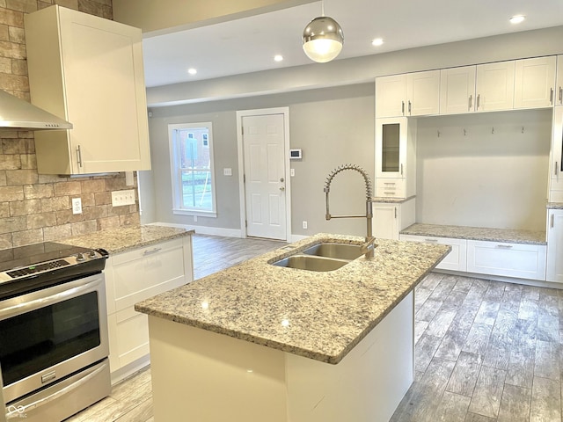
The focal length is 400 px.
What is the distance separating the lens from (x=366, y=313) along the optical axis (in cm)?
142

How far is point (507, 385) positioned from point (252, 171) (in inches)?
196

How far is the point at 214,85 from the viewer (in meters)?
6.42

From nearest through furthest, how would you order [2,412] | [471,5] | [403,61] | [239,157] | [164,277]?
[2,412], [164,277], [471,5], [403,61], [239,157]

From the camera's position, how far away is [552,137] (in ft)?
13.4

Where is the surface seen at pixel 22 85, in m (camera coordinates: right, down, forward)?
(-1.70, -0.82, 2.65)

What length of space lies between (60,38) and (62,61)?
0.47 feet

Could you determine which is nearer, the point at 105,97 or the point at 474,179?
the point at 105,97

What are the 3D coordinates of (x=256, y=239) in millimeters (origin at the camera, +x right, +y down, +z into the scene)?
(-426, 486, 6863)

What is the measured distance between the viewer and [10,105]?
2.18 metres

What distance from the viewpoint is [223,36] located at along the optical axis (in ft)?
13.8

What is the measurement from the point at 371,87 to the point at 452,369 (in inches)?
155

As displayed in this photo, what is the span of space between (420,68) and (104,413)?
457cm

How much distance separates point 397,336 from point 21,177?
2532 millimetres

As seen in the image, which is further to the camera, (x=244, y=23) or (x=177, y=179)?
(x=177, y=179)

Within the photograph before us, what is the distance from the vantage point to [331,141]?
5.98 meters

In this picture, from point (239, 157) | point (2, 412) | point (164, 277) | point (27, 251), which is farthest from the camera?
point (239, 157)

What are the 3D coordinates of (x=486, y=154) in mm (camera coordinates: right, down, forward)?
(2460, -682, 4855)

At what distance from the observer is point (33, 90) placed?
2645 millimetres

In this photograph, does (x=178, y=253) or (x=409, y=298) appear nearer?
(x=409, y=298)

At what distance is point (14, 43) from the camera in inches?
103

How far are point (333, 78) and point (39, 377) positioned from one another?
15.2ft

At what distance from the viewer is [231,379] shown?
143cm
